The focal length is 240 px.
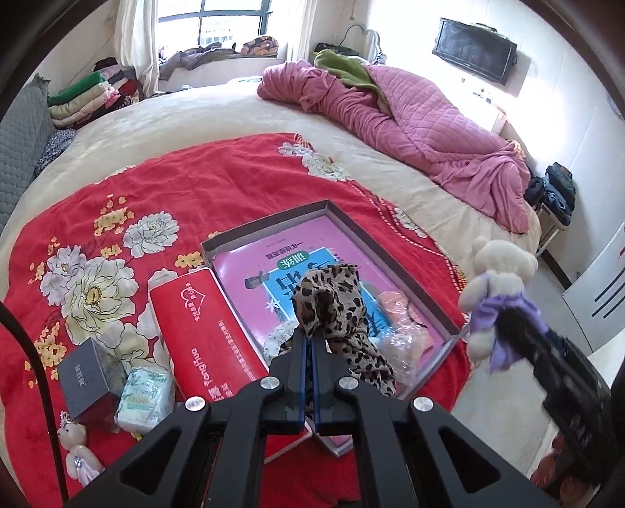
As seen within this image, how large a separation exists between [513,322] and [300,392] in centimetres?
13.4

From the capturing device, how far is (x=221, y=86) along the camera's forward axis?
1132 mm

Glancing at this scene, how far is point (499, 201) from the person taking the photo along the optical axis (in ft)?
1.802

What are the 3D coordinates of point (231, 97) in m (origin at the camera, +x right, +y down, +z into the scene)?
(-0.399, -0.886, 0.924)

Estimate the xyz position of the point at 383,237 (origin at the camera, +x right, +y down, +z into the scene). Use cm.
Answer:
(12.4, -6.1, 39.1)

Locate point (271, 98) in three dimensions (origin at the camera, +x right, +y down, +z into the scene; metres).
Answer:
(-0.179, -0.811, 0.885)

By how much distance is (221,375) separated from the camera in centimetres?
16.0

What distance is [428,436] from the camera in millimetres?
50

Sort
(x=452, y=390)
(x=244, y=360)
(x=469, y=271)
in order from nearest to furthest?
1. (x=244, y=360)
2. (x=452, y=390)
3. (x=469, y=271)

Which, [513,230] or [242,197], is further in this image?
[513,230]

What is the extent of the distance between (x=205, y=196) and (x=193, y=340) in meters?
0.324

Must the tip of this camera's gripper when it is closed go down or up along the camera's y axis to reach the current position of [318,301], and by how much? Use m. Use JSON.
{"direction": "up", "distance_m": 0.021}

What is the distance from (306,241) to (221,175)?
0.256 metres

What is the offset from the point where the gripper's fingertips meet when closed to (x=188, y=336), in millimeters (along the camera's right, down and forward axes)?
(-99, 16, 41)

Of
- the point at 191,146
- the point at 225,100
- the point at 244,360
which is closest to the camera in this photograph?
the point at 244,360

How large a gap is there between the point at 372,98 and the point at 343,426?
101.7 centimetres

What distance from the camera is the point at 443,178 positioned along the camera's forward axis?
1.895 ft

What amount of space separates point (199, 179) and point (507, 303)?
1.723ft

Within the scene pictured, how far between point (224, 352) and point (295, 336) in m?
0.091

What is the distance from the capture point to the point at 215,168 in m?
0.463

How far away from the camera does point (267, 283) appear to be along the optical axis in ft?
1.016

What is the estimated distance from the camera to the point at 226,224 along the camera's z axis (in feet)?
1.216

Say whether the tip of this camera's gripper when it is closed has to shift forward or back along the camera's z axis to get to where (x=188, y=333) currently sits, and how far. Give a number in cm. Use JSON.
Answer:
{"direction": "forward", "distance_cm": 4.3}

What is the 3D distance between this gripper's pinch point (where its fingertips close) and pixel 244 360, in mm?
73

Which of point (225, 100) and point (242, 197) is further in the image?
point (225, 100)

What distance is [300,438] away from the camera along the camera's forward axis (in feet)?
0.473
